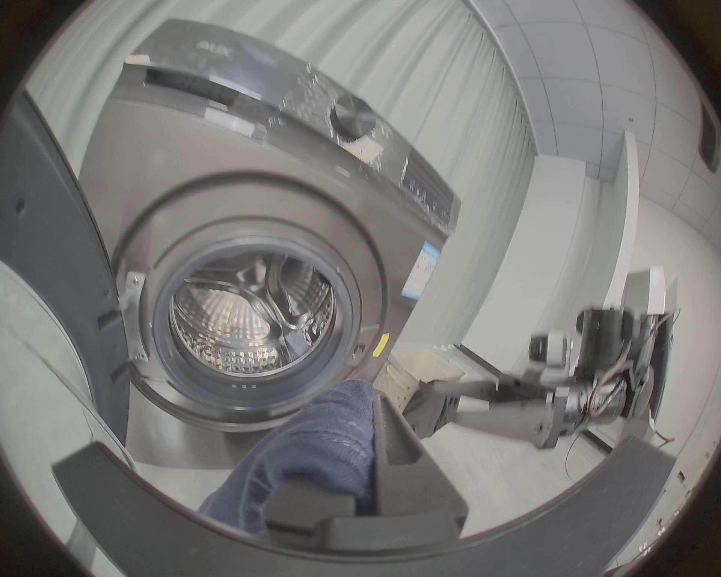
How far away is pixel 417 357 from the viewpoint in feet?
2.976

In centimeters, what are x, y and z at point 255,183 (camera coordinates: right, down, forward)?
(-11.9, -12.0, 19.1)

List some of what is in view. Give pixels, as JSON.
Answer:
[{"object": "cloth", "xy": [323, 444]}]

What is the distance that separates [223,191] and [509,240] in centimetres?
256.9

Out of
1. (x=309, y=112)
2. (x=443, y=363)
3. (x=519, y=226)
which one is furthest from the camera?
(x=519, y=226)

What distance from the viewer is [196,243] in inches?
7.16

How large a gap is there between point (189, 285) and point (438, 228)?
2.041ft

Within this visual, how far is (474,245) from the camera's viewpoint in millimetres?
1515

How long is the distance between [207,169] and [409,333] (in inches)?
60.87

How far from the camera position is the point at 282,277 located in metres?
0.543

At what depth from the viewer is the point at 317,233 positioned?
259 mm

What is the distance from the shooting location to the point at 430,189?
0.314 m

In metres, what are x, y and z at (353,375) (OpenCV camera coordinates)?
(-0.013, 0.193, 0.414)

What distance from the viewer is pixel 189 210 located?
0.165m

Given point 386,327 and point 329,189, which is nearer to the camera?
point 329,189

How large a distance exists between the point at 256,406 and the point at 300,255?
29.8 centimetres

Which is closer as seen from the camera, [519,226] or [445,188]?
[445,188]

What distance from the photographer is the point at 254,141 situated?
16.4cm
